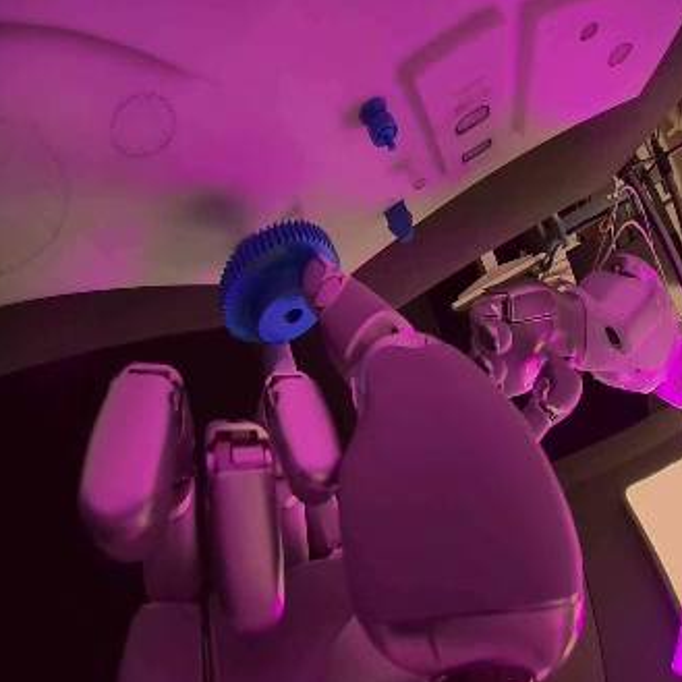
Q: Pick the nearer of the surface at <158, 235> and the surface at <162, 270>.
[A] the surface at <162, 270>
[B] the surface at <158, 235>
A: [B]
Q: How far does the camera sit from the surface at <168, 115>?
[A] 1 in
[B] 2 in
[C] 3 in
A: [C]
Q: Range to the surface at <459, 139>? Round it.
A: 6 in
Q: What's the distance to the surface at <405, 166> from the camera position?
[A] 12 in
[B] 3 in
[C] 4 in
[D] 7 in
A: [D]
